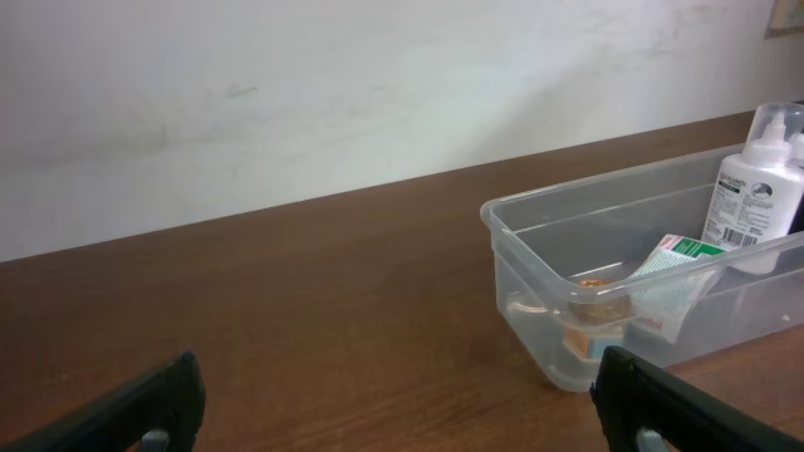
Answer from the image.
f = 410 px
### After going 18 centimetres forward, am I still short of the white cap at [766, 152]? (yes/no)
yes

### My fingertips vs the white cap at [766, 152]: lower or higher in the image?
lower

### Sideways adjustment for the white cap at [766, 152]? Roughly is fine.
29 centimetres right

